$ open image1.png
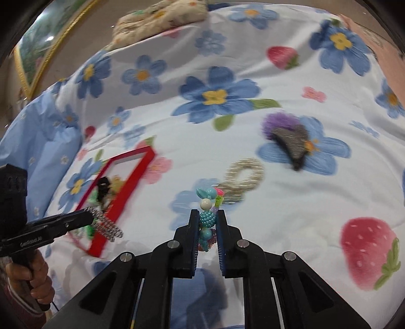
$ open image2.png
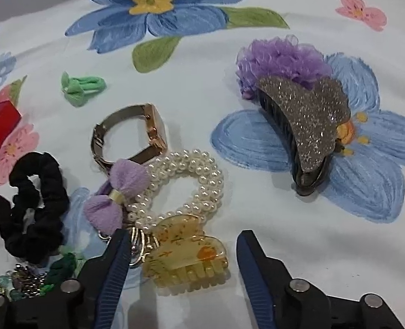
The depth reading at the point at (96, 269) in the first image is one hundred sixty-one millimetres.
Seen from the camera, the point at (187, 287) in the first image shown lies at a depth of one hundred thirty millimetres.
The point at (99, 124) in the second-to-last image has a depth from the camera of six hundred twenty-three millimetres.
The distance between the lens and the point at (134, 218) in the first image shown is two hundred fifty-six millimetres.
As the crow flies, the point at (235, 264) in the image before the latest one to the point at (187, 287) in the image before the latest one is one hundred one millimetres.
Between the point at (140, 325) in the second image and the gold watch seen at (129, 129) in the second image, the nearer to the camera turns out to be the point at (140, 325) in the second image.
